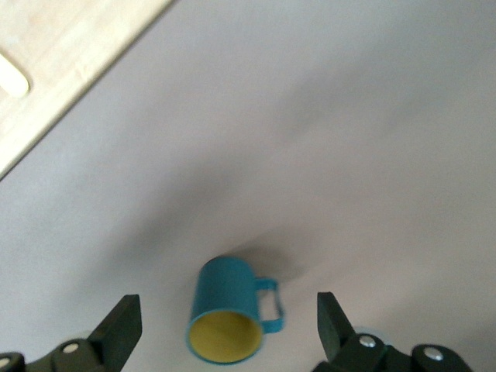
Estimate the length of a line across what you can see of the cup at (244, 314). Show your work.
Physical span ≈ 9.8 cm
Endpoints: (193, 304), (283, 323)
Span in pixels = √((283 - 193)² + (323 - 304)²) = 92 px
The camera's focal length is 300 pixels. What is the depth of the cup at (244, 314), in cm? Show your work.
Distance from the camera = focal length · physical span / span in pixels = 300 · 9.8 / 92 = 32.0 cm
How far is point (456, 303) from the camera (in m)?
0.43
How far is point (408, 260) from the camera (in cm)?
40.4
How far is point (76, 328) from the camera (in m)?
0.41
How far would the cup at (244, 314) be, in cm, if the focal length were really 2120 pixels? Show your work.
Distance from the camera = focal length · physical span / span in pixels = 2120 · 9.8 / 92 = 225.8 cm
